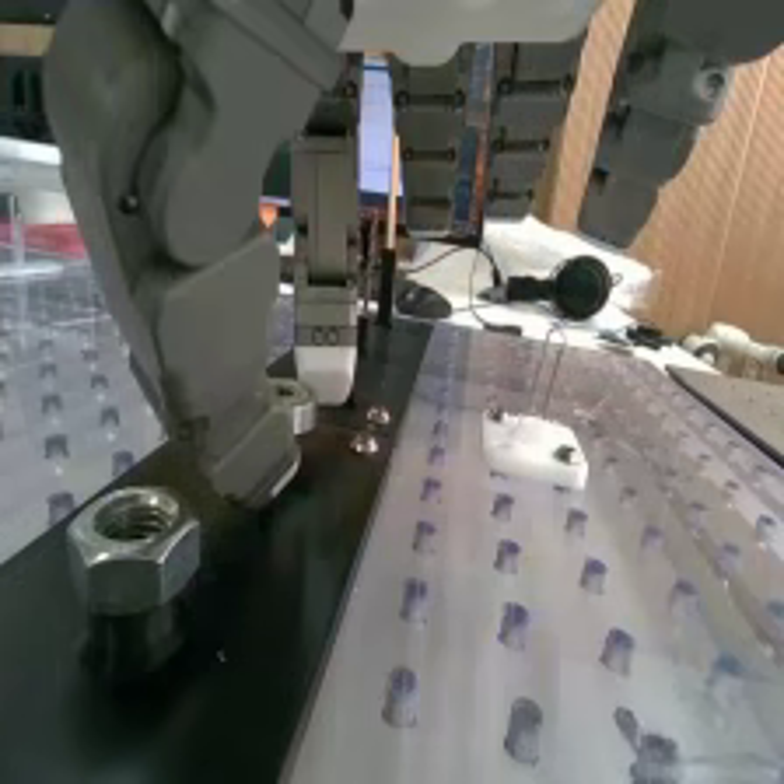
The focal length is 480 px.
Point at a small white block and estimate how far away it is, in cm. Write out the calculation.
Position in the image: (533, 449)
Endpoints: (483, 440), (586, 460)
Size in the image = √((586 − 483)² + (460 − 440)²) = 105 px
Real size ≈ 3.8 cm
Depth = focal length × real size / size in the image = 480 × 3.8 / 105 = 17.4 cm
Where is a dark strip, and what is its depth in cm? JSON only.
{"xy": [264, 596], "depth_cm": 10.1}
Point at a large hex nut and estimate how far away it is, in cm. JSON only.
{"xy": [138, 544], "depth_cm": 7.7}
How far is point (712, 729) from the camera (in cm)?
9.5
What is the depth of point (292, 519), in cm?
12.5
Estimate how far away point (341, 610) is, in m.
0.103
